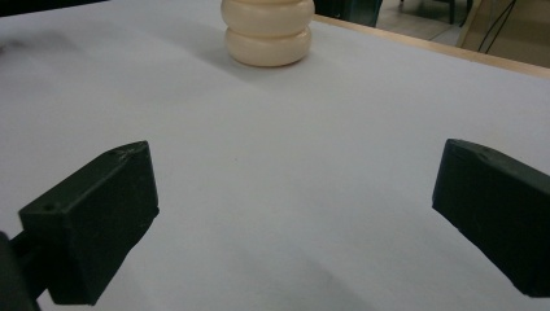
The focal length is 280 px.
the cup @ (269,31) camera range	28.7 cm
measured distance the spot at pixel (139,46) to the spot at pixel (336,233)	35.4 cm
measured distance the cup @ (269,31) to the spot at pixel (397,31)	268.9 cm
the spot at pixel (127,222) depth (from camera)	7.3 cm
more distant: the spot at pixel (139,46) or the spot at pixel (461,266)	the spot at pixel (139,46)
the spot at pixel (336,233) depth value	15.5 cm
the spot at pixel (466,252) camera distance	14.5 cm
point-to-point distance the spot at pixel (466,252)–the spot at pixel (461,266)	1.0 cm
